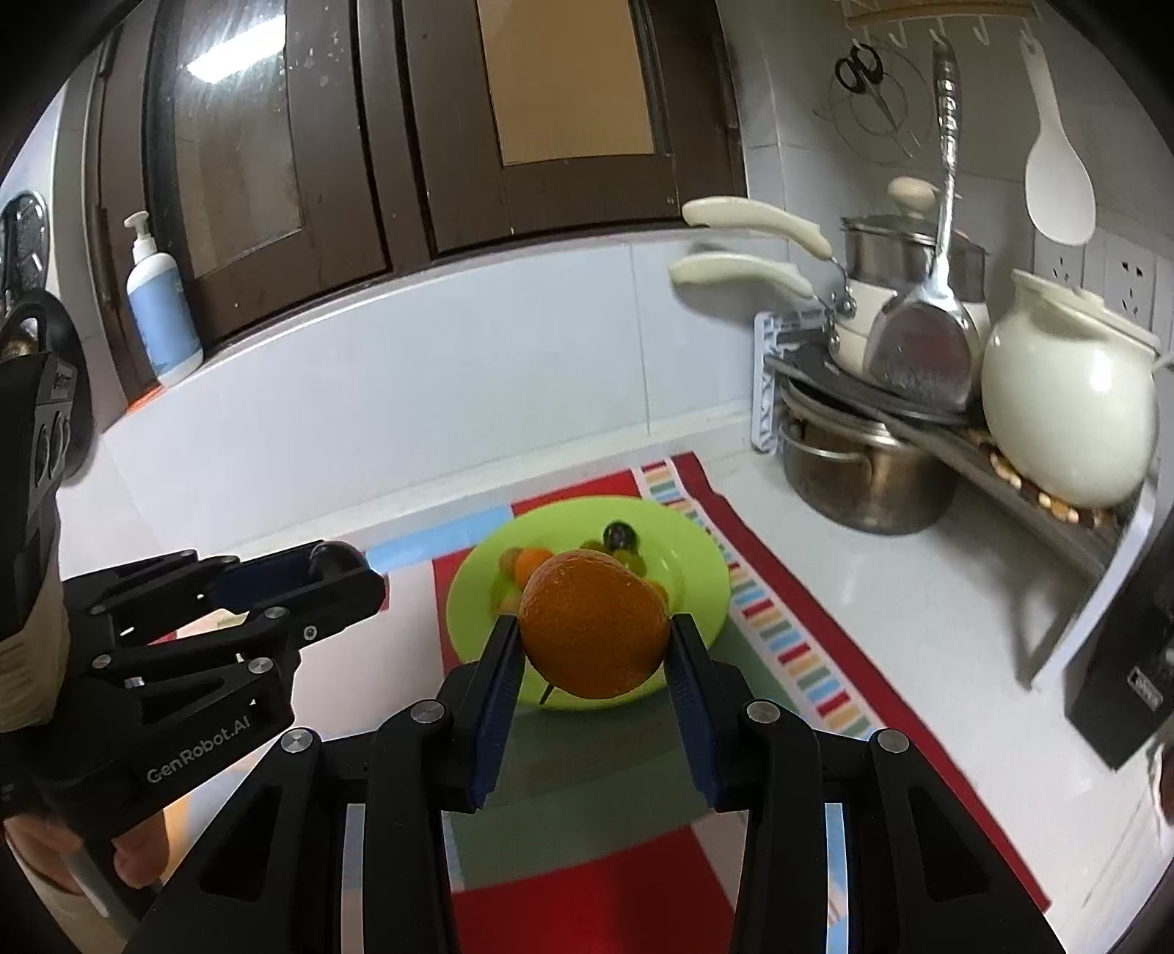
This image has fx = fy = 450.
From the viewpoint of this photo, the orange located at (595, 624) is 9.9 centimeters away.
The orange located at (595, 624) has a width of 3.7 centimeters.
